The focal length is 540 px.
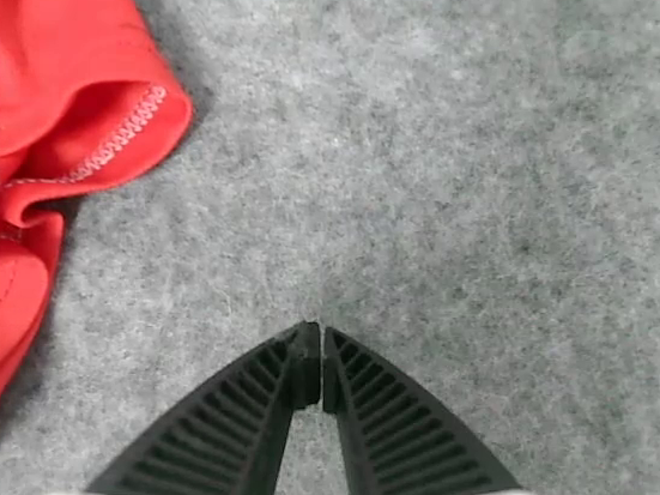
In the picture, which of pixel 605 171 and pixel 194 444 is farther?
pixel 605 171

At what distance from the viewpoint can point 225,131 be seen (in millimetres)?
147

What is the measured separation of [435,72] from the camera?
142 mm

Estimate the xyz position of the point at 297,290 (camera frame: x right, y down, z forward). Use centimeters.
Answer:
(-0.8, 1.1, 14.0)

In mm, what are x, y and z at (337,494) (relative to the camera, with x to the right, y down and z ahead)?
(2, 61, 134)

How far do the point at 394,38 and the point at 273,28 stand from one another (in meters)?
0.033

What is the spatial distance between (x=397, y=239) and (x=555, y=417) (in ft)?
0.192

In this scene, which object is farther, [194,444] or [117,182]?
[117,182]

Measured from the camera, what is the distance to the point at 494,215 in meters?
0.136

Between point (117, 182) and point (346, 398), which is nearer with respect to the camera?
point (346, 398)

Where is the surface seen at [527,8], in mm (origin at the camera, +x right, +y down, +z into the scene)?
(52, -63, 140)

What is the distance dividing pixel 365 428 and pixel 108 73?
0.324 ft

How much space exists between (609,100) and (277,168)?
87 millimetres

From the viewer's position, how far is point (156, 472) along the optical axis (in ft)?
0.279

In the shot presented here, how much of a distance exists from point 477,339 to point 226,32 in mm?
105

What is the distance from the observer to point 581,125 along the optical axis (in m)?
0.136

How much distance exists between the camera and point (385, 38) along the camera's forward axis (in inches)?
5.68

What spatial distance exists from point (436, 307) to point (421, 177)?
3.4cm

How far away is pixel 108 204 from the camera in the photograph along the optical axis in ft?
0.487

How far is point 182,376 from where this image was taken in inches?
5.57

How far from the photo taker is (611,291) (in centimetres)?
13.1
